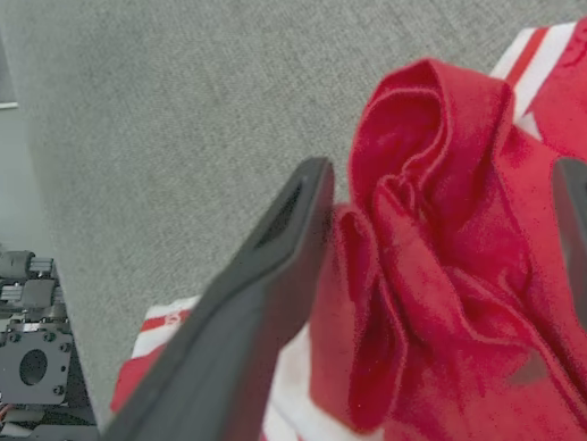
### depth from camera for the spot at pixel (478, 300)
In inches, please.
roughly 4.7 in

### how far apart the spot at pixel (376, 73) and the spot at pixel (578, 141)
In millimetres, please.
roughly 73 mm

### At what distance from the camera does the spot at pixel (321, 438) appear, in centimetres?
roughly 14.3 cm

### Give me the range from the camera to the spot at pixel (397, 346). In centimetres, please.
roughly 12.5 cm

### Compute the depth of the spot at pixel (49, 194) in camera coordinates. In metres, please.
roughly 0.243 m

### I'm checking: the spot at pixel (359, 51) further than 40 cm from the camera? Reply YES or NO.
NO

